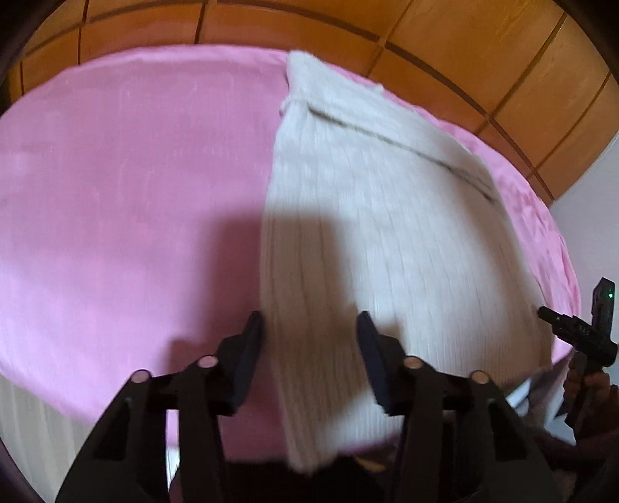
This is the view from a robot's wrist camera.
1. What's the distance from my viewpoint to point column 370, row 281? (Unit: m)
approximately 0.161 m
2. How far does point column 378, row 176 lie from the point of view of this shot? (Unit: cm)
approximately 22.6 cm
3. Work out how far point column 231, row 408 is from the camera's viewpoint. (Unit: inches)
approximately 2.5 in
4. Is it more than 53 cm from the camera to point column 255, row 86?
no
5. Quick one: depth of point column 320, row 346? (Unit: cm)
approximately 12.9 cm
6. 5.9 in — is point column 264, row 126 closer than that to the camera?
no
